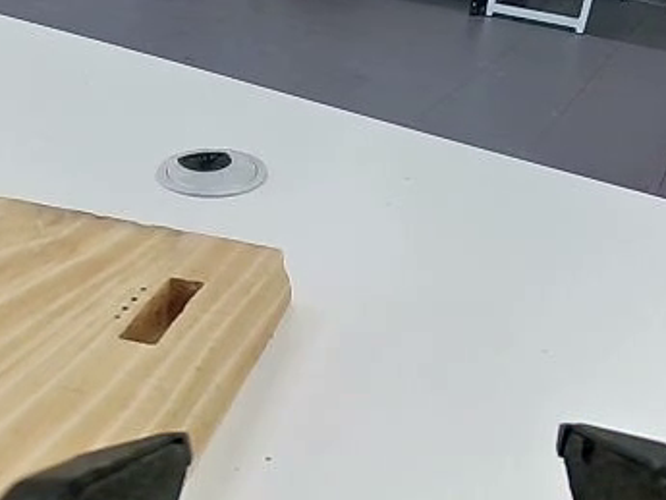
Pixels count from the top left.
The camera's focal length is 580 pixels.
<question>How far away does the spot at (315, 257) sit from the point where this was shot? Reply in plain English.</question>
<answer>10.5 inches from the camera.</answer>
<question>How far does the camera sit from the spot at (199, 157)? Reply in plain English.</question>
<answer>About 14.1 inches.</answer>
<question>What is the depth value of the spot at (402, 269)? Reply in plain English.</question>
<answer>Roughly 10.4 inches.</answer>
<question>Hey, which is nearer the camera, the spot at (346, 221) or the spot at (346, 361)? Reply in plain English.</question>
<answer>Looks like the spot at (346, 361).</answer>
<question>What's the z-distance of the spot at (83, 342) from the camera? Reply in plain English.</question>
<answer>It's roughly 7.8 inches from the lens.</answer>
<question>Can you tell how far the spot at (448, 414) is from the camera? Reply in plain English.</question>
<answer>Maybe 7.6 inches.</answer>
